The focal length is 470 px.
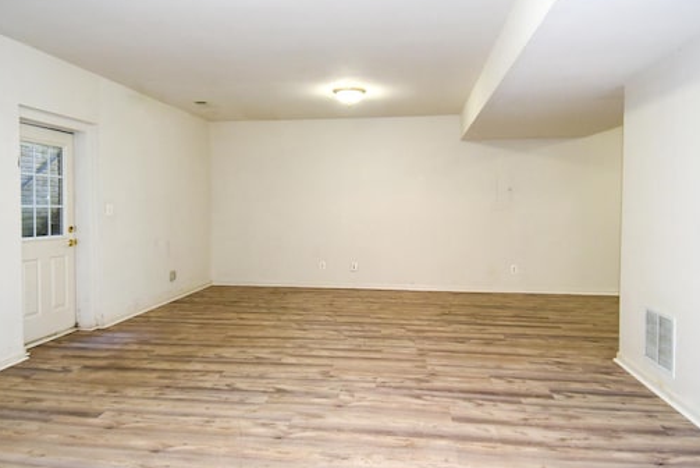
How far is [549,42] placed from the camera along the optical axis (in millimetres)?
2782

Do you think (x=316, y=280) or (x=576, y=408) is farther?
(x=316, y=280)

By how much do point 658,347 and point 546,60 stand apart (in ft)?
6.77

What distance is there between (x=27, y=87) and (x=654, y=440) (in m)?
4.98

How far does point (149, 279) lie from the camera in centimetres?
566

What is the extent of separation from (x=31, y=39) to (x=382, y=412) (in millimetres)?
3811

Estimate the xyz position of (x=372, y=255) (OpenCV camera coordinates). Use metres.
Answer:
(0.33, 0.33, 7.20)

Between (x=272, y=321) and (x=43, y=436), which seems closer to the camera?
(x=43, y=436)

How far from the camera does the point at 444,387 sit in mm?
3339

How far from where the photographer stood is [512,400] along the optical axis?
3.14 m

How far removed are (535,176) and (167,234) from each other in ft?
16.9

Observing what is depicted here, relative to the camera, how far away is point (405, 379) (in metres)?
3.48

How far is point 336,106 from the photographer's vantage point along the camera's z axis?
6229 mm

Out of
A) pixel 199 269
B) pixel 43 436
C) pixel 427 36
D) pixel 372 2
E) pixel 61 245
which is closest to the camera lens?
pixel 43 436

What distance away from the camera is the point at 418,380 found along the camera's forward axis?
346 centimetres

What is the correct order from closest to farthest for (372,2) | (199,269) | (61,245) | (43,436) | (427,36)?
(43,436) < (372,2) < (427,36) < (61,245) < (199,269)

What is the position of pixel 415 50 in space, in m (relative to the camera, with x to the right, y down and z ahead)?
(0.54, -1.52, 3.94)

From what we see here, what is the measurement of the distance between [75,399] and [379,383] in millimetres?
2044

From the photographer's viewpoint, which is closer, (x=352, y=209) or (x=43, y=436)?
(x=43, y=436)

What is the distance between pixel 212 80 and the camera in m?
4.79

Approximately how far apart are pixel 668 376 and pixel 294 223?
5179mm

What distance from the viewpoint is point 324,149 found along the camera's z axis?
721 centimetres

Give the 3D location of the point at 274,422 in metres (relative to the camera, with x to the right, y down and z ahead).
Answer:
(-0.44, 1.10, 2.76)
